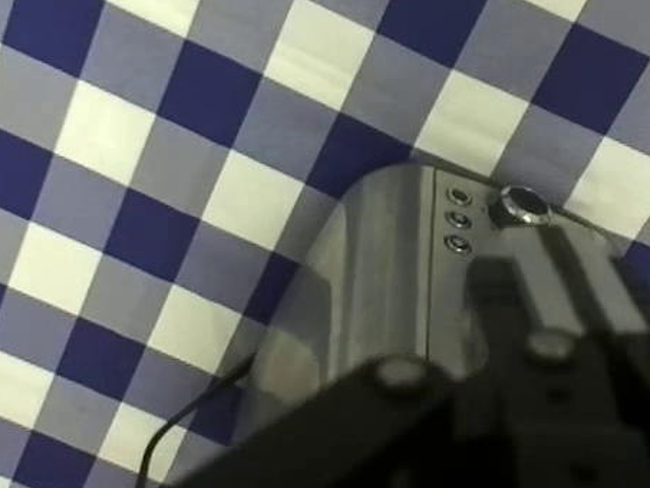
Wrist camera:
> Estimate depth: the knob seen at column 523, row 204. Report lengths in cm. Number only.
46.1
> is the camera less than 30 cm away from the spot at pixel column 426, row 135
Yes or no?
no
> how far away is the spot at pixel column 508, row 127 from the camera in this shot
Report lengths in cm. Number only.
50.0
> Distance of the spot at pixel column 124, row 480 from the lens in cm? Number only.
63.0
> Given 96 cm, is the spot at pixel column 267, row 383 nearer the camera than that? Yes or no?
yes
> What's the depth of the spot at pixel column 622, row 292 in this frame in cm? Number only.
14.8
